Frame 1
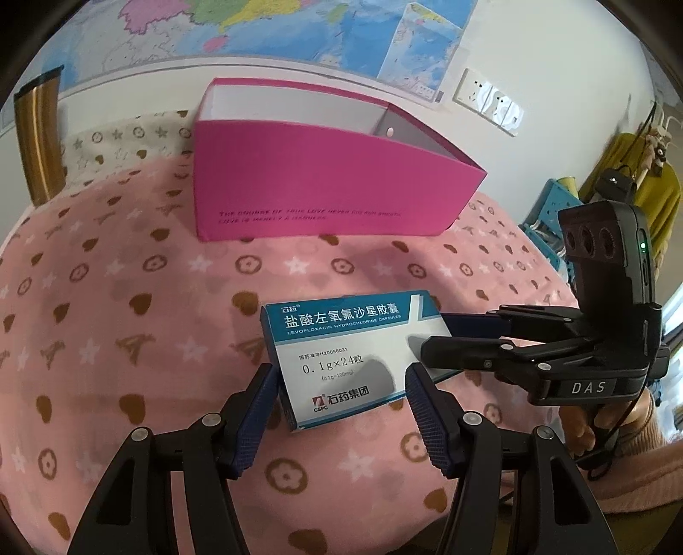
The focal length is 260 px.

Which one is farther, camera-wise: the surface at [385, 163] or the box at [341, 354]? the surface at [385, 163]
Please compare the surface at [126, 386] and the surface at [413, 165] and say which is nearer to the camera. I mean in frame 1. the surface at [126, 386]
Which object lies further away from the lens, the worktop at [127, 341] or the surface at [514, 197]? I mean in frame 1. the surface at [514, 197]
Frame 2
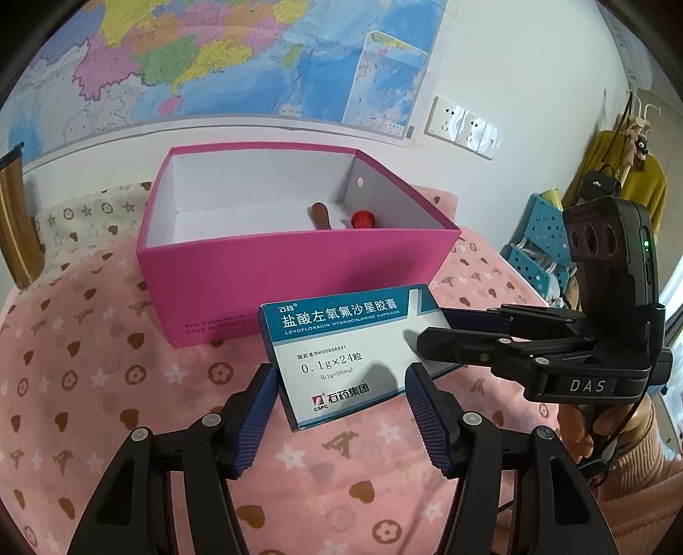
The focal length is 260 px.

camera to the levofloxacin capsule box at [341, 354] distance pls 0.128 m
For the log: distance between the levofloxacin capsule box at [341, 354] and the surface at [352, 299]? 0.034 m
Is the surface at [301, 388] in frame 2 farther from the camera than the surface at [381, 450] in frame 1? nope
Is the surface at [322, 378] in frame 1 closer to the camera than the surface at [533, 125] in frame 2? yep
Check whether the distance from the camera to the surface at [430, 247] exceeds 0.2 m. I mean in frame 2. yep
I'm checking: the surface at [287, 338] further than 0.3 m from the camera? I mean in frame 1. nope
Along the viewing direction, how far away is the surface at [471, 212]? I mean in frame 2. 0.642 m
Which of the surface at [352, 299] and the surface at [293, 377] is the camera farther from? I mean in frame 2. the surface at [352, 299]
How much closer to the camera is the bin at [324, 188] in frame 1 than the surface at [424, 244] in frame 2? 0.040 m
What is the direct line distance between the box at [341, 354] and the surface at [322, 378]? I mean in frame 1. 0.017 m
